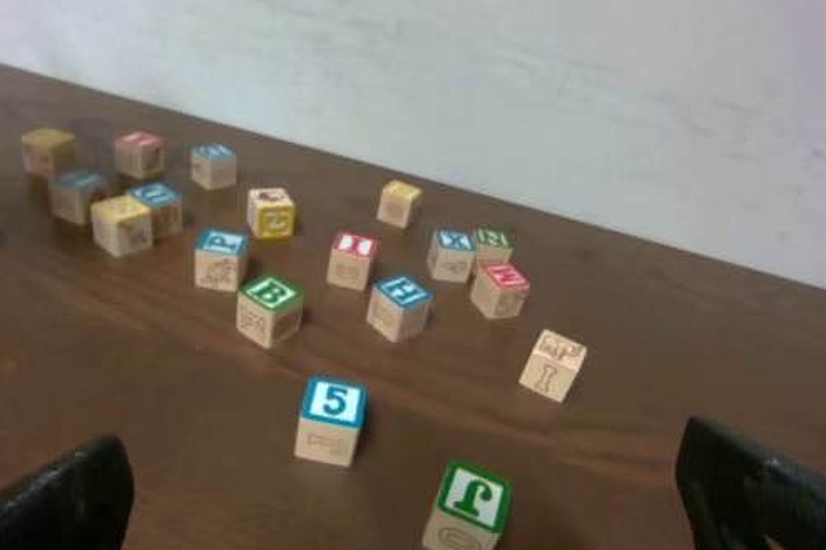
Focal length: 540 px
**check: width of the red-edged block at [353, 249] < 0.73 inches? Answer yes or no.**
no

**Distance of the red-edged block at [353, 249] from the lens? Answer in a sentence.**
The red-edged block at [353, 249] sits about 15.7 inches away.

